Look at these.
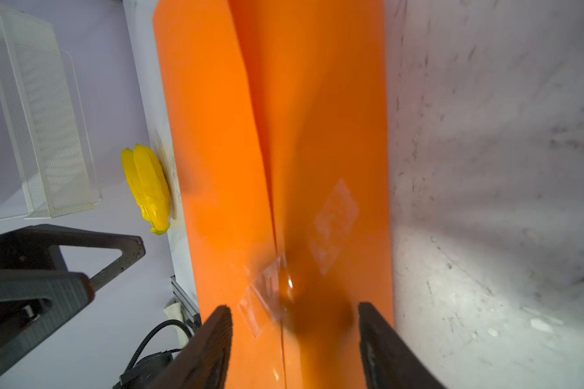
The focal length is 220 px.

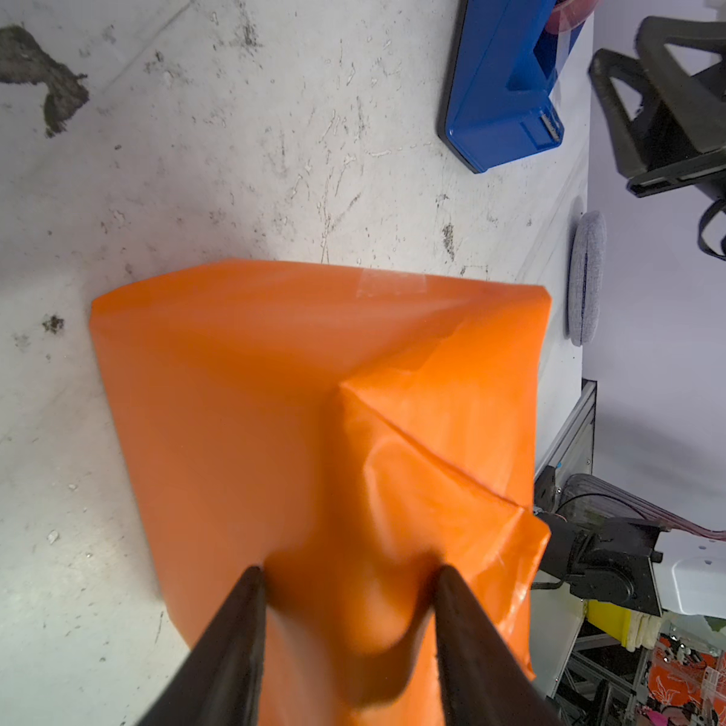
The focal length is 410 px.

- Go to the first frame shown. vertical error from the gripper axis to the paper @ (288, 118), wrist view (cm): 7.2 up
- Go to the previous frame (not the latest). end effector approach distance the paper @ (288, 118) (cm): 2.5
